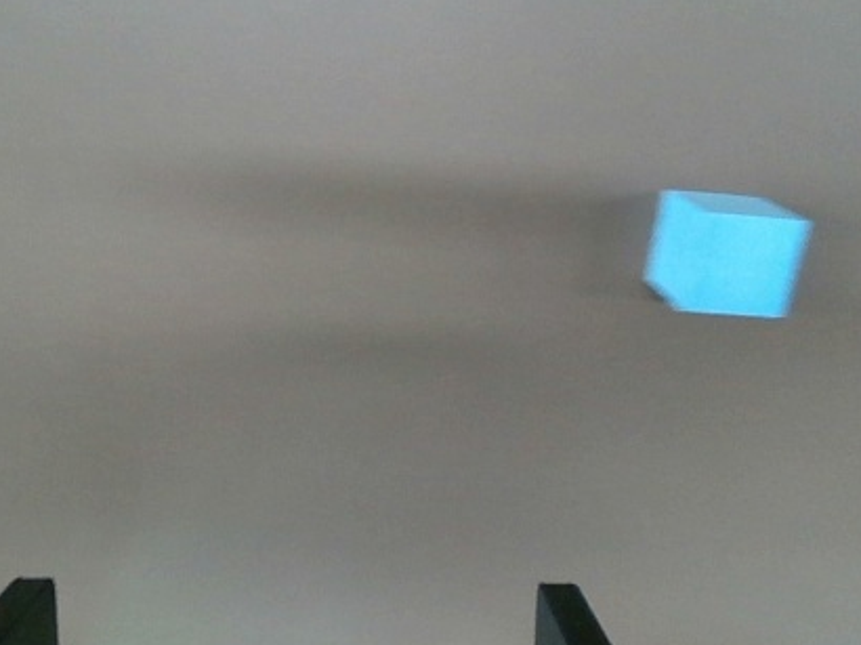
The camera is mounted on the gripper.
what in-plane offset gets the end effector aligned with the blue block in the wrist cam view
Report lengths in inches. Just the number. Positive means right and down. [+8.7, -2.2]
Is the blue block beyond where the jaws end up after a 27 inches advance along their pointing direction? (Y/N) N.
